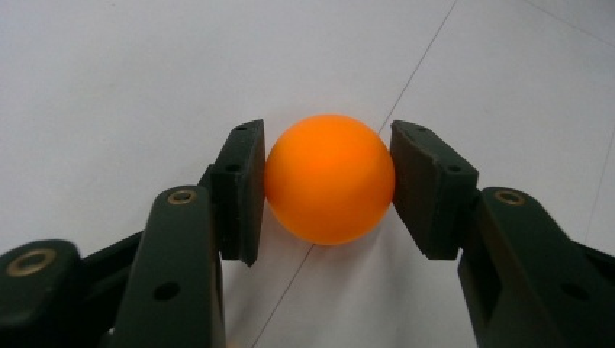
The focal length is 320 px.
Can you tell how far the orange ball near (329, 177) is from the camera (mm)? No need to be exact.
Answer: 83 mm
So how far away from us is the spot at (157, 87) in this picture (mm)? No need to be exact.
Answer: 124 mm
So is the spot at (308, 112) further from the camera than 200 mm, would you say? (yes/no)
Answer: no
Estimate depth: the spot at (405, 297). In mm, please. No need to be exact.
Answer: 108 mm
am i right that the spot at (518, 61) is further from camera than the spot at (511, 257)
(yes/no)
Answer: yes
